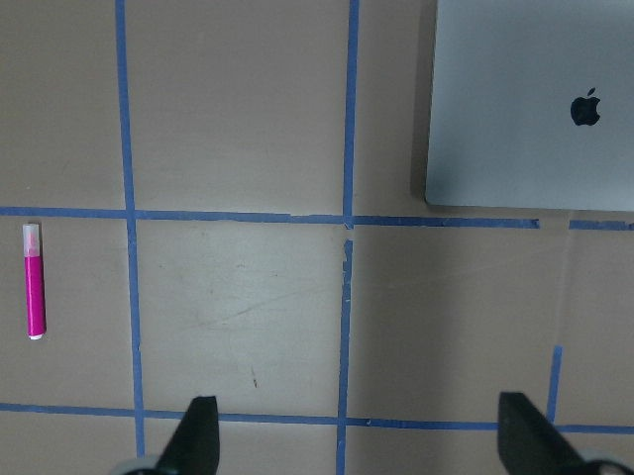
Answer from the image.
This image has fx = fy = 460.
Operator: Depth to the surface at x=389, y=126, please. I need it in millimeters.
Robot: 482 millimeters
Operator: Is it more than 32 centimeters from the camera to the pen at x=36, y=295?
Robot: Yes
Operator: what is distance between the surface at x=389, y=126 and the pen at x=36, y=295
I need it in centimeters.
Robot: 43.6 centimeters
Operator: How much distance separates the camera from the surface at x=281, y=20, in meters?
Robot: 0.468 meters
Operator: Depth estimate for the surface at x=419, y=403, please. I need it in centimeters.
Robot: 53.3 centimeters
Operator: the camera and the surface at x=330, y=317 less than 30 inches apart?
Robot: Yes
